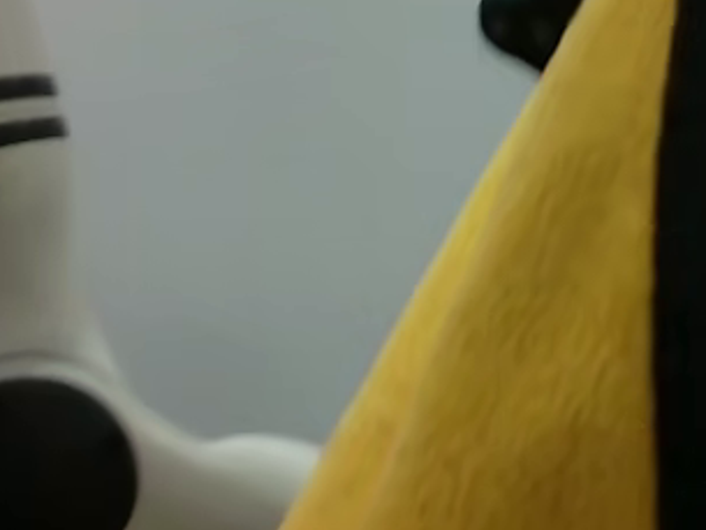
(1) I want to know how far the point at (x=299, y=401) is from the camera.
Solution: 71 centimeters
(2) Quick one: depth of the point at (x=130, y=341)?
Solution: 72 centimeters
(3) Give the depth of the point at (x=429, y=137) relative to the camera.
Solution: 72 centimeters
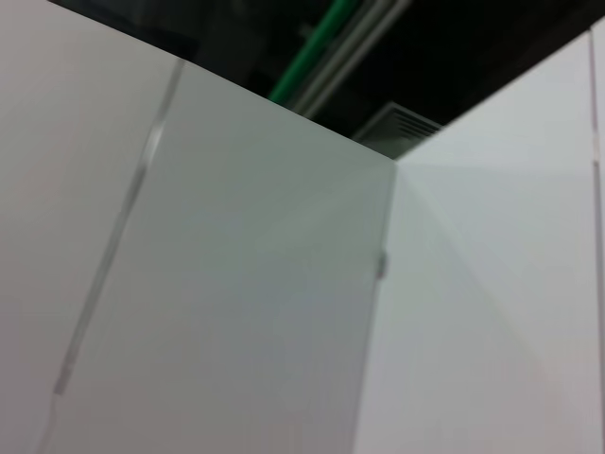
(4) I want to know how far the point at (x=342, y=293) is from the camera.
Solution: 86 centimeters
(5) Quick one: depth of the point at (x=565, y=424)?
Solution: 53 centimeters
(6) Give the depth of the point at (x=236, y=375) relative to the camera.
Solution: 75 centimeters
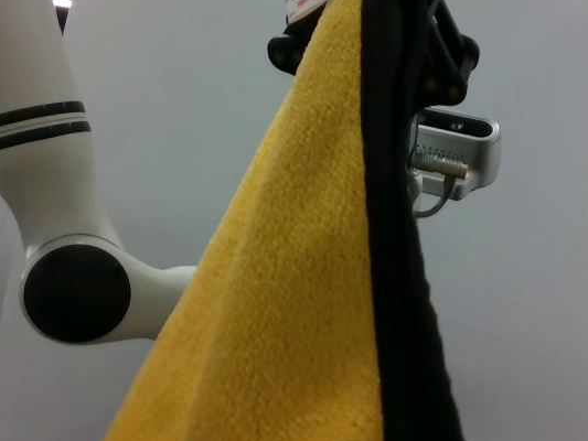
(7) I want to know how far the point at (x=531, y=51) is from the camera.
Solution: 73 centimeters
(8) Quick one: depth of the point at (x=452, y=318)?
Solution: 70 centimeters
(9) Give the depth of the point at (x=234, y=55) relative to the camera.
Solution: 73 centimeters
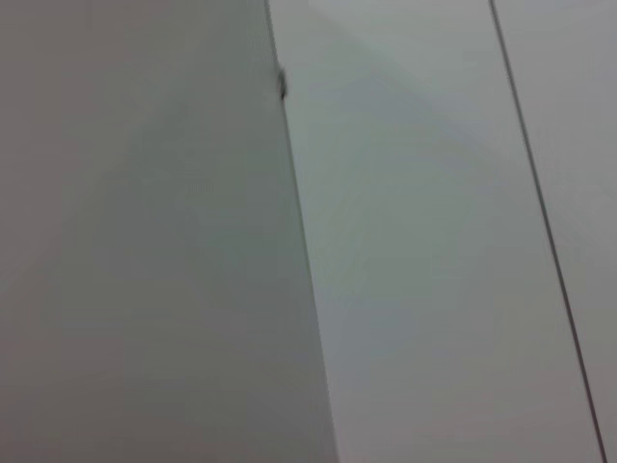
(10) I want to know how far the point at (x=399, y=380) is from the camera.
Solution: 67 centimeters
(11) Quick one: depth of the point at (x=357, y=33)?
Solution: 70 centimeters
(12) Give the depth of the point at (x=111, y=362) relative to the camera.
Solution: 67 centimeters
